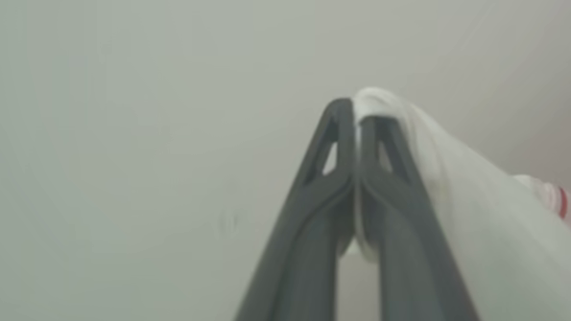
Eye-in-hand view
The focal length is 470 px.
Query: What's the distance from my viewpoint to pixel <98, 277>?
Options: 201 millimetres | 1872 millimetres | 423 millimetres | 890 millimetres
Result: 423 millimetres
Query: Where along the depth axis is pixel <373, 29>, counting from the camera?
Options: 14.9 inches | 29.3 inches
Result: 14.9 inches
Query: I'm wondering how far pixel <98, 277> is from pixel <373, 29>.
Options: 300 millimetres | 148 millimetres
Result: 300 millimetres
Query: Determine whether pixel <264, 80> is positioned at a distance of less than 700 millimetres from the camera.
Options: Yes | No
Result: Yes
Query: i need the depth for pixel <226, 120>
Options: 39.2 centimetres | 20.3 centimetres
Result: 39.2 centimetres
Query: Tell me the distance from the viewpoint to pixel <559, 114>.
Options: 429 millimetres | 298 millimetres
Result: 429 millimetres
